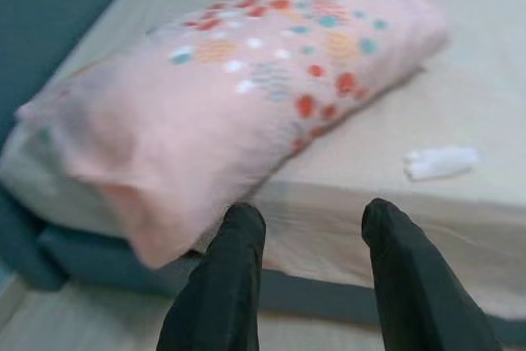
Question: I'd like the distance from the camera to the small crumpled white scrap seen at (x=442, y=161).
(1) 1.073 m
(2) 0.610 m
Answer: (2) 0.610 m

